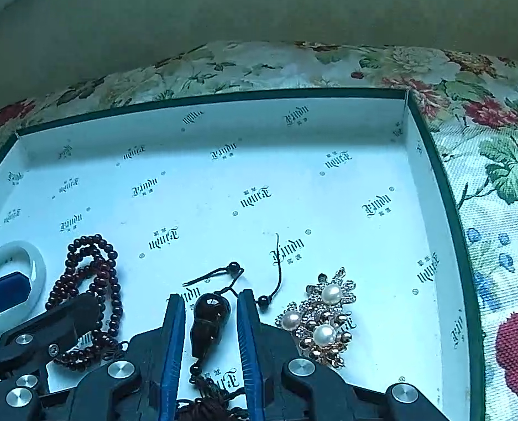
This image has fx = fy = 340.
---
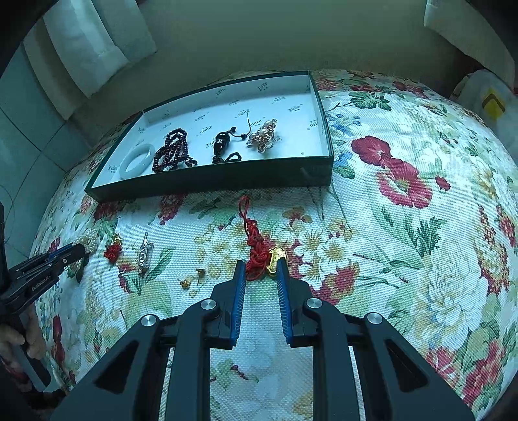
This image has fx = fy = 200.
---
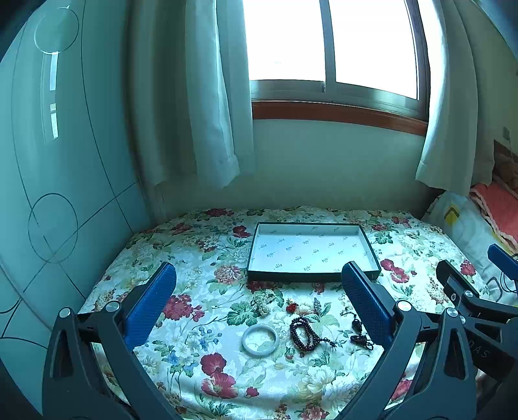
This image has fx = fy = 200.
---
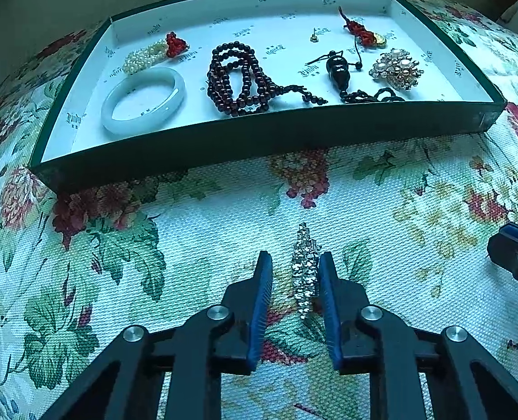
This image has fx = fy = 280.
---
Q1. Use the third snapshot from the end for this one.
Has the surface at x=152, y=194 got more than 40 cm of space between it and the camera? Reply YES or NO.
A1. NO

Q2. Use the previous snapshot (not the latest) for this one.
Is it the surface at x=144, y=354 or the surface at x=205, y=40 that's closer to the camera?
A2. the surface at x=144, y=354

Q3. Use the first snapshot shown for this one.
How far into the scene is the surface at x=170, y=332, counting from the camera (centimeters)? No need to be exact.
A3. 9 cm

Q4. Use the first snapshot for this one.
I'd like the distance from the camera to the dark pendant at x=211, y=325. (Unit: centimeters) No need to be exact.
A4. 14 cm

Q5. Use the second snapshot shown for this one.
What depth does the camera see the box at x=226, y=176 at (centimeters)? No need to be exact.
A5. 17 cm

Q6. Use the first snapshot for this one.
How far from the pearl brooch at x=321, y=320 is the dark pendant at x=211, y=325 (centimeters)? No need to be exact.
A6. 5 cm

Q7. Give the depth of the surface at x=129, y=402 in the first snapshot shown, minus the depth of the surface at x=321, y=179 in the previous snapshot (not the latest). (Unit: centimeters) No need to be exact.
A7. -72 cm

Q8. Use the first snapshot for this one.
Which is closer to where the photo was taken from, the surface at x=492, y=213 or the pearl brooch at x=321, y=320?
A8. the pearl brooch at x=321, y=320

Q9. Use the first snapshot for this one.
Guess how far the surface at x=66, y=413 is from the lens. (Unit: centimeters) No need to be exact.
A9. 6 cm

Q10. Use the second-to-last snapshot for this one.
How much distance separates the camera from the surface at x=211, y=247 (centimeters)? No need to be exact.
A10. 57 cm

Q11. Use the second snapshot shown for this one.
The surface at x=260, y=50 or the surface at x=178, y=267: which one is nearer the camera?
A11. the surface at x=178, y=267

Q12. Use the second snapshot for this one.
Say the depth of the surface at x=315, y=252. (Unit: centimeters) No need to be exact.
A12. 14 cm

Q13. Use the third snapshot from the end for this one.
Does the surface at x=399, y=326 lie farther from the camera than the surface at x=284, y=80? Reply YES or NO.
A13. NO

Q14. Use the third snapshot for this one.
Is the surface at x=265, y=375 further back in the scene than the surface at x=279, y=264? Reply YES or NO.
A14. NO

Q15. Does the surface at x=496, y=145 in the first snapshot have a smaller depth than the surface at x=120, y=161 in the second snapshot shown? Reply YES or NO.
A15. YES

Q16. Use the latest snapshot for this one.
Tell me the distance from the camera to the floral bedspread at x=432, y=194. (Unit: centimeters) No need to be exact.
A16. 14 cm

